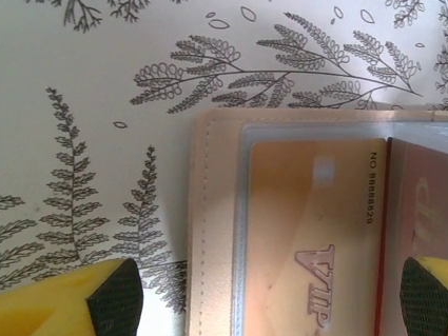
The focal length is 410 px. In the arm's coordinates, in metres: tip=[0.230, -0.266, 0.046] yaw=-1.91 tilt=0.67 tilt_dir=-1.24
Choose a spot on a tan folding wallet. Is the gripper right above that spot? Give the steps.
Tan folding wallet: pixel (210, 242)
Spot straight below the gripper: (220, 244)
Offset right in the picture ≈ -0.002 m
Offset up in the picture ≈ 0.000 m
Picture right, in the arm's axes = (cos(yaw), sin(yaw)) = (cos(-1.91), sin(-1.91)) = (-0.333, -0.943)
Picture up, in the arm's axes = (-sin(yaw), cos(yaw)) = (0.943, -0.333)
Move = offset right · picture right + offset up · picture up = -0.002 · (-0.333, -0.943) + 0.000 · (0.943, -0.333) = (0.001, 0.002) m
Target = tip + move = (0.230, -0.266) + (0.001, 0.002) = (0.231, -0.264) m
Length of the move = √(0.001² + 0.002²) = 0.002 m
Lined up (within 0.02 m)? 0.002 < 0.02, so yes
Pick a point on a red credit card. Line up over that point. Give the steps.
Red credit card: pixel (426, 207)
Spot straight below the gripper: (220, 244)
Offset right in the picture ≈ 0.053 m
Offset up in the picture ≈ 0.008 m
Picture right, in the arm's axes = (cos(yaw), sin(yaw)) = (cos(-1.91), sin(-1.91)) = (-0.333, -0.943)
Picture up, in the arm's axes = (-sin(yaw), cos(yaw)) = (0.943, -0.333)
Move = offset right · picture right + offset up · picture up = 0.053 · (-0.333, -0.943) + 0.008 · (0.943, -0.333) = (-0.010, -0.053) m
Target = tip + move = (0.230, -0.266) + (-0.010, -0.053) = (0.220, -0.319) m
Length of the move = √((-0.010)² + (-0.053)²) = 0.054 m
Lined up before moving (within 0.02 m)? 0.054 ≥ 0.02, so no
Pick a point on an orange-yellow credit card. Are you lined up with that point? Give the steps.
Orange-yellow credit card: pixel (313, 242)
Spot straight below the gripper: (220, 244)
Offset right in the picture ≈ 0.030 m
Offset up in the picture ≈ -0.004 m
Picture right, in the arm's axes = (cos(yaw), sin(yaw)) = (cos(-1.91), sin(-1.91)) = (-0.333, -0.943)
Picture up, in the arm's axes = (-sin(yaw), cos(yaw)) = (0.943, -0.333)
Move = offset right · picture right + offset up · picture up = 0.030 · (-0.333, -0.943) + (-0.004) · (0.943, -0.333) = (-0.014, -0.027) m
Target = tip + move = (0.230, -0.266) + (-0.014, -0.027) = (0.216, -0.293) m
Length of the move = √((-0.014)² + (-0.027)²) = 0.030 m
Lined up (within 0.02 m)? 0.030 ≥ 0.02, so no
